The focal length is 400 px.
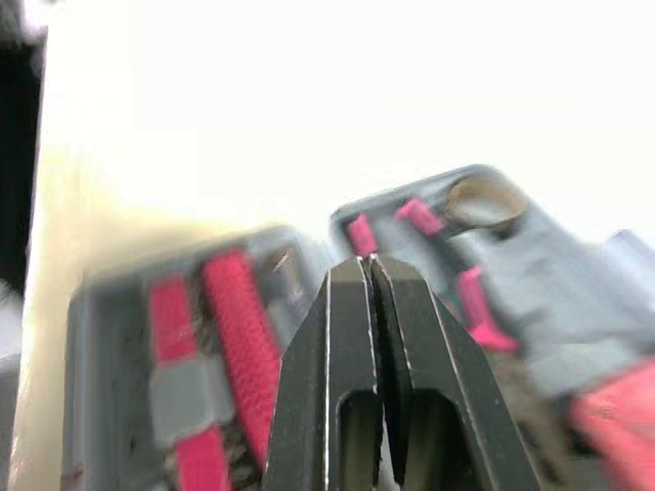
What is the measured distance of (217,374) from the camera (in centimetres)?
16.3

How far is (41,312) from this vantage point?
0.205m

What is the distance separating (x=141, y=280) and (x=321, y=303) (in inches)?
5.81

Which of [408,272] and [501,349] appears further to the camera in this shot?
[501,349]

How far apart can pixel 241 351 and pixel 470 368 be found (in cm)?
12.4

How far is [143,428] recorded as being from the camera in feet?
0.505

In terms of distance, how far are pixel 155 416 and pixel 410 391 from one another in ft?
0.425

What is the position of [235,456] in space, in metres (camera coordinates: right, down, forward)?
(-0.033, 0.076, 0.142)

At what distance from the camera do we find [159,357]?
0.166 m

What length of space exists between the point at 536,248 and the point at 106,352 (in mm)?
212

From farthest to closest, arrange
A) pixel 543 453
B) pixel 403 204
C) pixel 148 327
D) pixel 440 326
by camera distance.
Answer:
1. pixel 403 204
2. pixel 148 327
3. pixel 543 453
4. pixel 440 326

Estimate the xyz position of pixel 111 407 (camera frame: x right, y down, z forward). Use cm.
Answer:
(-8.6, 6.5, 15.8)

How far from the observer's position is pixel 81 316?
17.8 centimetres

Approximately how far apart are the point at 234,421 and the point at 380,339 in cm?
10.4

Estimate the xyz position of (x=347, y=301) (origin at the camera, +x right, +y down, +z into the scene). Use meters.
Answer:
(0.004, 0.010, 0.072)

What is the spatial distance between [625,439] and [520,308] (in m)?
0.060

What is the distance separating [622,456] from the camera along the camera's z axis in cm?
13.7

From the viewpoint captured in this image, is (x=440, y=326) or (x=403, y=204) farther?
(x=403, y=204)

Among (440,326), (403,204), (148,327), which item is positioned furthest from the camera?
(403,204)

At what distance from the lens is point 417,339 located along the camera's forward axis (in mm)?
64

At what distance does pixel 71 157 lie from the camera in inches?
11.33

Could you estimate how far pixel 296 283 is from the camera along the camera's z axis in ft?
0.639

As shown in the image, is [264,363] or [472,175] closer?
[264,363]
